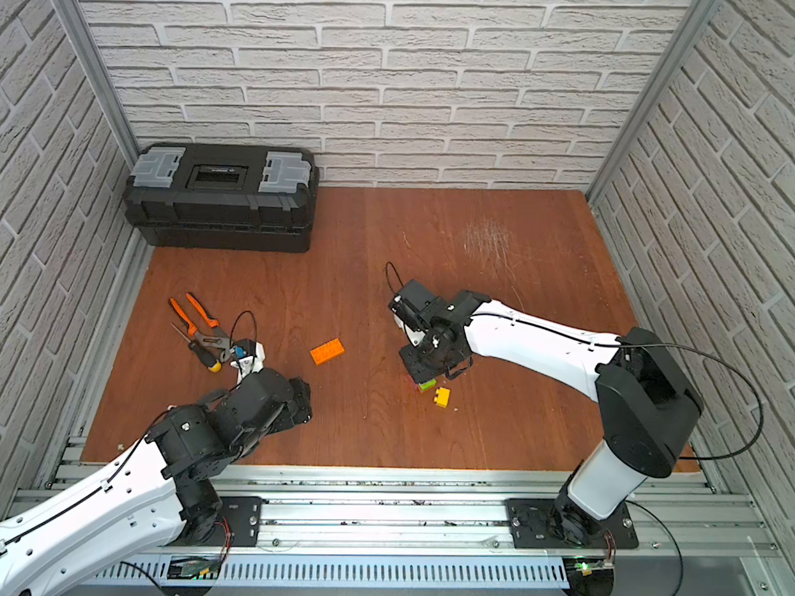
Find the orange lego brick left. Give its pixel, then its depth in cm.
(333, 348), 94.7 cm
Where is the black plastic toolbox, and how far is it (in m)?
(225, 196), 0.984 m
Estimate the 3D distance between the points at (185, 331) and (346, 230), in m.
0.443
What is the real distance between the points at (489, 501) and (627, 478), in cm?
31.2
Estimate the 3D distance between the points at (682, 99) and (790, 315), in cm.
46.8
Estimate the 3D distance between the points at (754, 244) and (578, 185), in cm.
50.6
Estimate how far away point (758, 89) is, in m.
0.761
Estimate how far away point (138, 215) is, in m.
1.008
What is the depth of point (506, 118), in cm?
109.8
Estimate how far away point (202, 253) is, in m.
1.105
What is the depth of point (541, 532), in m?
0.746
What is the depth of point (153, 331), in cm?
97.7
